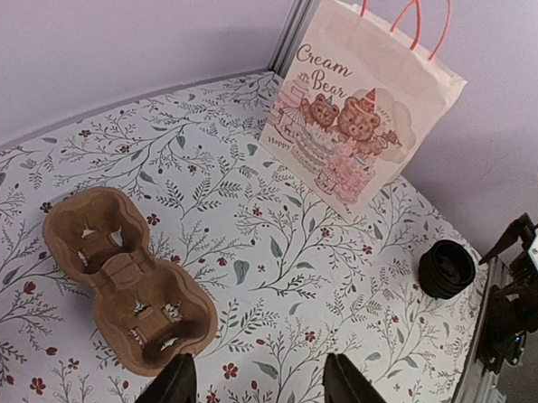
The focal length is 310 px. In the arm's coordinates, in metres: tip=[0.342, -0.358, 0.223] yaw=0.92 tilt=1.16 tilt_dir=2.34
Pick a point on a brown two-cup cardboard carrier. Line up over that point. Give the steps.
Brown two-cup cardboard carrier: pixel (127, 281)
Spot straight below the gripper: (185, 401)
Gap right in the image ≈ -0.071 m
Gap up in the image ≈ 0.100 m
Image right, in the arm's axes = (cos(yaw), sin(yaw)) = (cos(0.92), sin(0.92)) = (0.606, 0.796)
Image up, in the arm's axes = (-sin(yaw), cos(yaw)) = (-0.796, 0.606)
Move = gap right * image right + gap up * image up = -0.071 * (0.606, 0.796) + 0.100 * (-0.796, 0.606) = (-0.123, 0.004) m
Target = tip + move = (0.342, -0.358) + (-0.123, 0.004) = (0.219, -0.354) m
Distance to move = sqrt((-0.123)^2 + 0.004^2) = 0.123 m
Lined up to begin with (within 0.02 m)? 0.123 >= 0.02, so no
